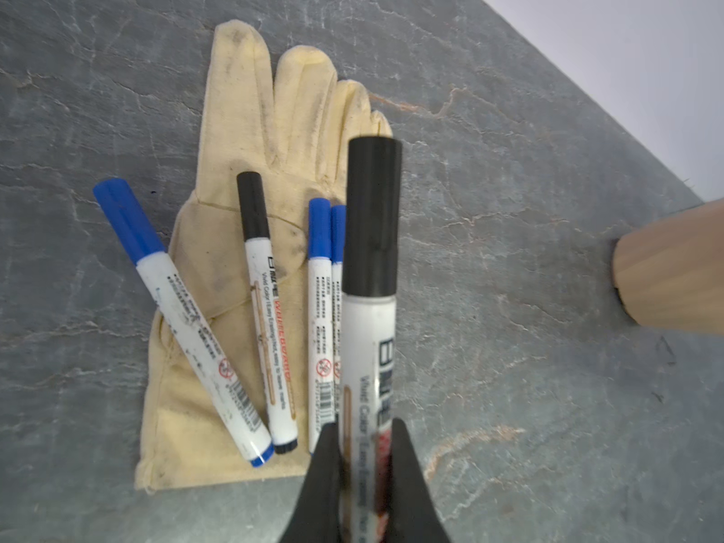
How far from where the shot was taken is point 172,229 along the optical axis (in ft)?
0.53

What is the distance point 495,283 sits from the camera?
0.884 ft

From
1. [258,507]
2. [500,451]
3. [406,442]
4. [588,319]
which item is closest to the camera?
[406,442]

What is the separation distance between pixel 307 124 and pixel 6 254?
15.9cm

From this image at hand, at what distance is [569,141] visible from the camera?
0.37m

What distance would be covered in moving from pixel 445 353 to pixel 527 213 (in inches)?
6.66

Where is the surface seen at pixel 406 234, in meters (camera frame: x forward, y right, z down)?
(0.232, 0.033, -0.027)

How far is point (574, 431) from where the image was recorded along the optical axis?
28.7cm

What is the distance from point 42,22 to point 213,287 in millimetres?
150

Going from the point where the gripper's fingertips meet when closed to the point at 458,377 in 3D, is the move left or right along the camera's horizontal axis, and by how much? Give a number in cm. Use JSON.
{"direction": "right", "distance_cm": 7.5}

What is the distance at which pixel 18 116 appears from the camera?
0.14 metres

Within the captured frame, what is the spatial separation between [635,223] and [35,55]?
1.941ft

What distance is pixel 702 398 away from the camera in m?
0.42

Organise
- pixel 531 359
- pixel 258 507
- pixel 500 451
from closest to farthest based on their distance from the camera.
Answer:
1. pixel 258 507
2. pixel 500 451
3. pixel 531 359

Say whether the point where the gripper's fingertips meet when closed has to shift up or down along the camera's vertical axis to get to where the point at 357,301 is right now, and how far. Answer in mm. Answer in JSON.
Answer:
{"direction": "up", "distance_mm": 43}

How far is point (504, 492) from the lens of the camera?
23.6 centimetres

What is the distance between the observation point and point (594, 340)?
0.33 meters

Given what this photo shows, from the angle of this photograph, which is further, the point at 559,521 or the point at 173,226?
the point at 559,521

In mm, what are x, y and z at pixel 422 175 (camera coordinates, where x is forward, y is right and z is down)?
(250, 49, -74)

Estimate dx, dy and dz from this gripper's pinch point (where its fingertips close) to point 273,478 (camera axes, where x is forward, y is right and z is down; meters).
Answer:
(0.070, -0.045, 0.054)

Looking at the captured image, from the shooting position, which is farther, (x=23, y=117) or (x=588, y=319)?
(x=588, y=319)

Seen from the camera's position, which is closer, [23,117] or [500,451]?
[23,117]

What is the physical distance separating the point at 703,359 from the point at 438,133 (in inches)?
20.25

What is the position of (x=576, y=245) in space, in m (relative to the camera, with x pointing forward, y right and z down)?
(0.339, 0.234, -0.027)

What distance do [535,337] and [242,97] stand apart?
0.966 feet

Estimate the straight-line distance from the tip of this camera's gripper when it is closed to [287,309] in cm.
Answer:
9.4

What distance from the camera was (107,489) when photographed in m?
0.13
